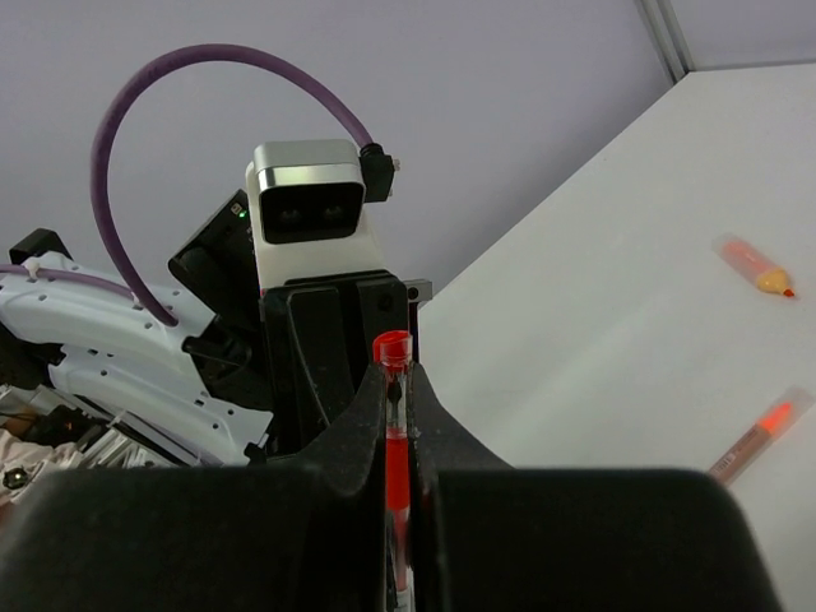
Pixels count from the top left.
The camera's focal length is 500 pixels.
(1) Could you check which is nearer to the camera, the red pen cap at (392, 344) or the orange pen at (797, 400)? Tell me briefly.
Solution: It's the red pen cap.
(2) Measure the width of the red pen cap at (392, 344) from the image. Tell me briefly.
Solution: About 0.5 in.
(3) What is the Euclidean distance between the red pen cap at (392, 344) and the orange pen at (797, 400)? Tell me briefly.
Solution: roughly 13.8 in
